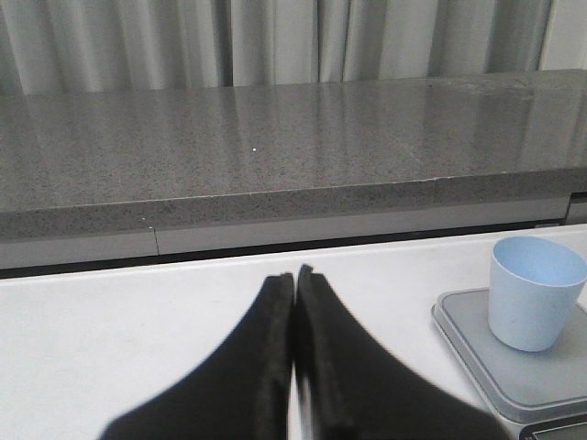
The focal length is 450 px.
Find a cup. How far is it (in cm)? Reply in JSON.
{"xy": [520, 306], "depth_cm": 37.2}
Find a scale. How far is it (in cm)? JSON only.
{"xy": [535, 391], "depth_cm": 36.4}
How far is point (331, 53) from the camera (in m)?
1.09
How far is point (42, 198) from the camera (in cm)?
55.5
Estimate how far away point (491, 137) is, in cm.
73.9
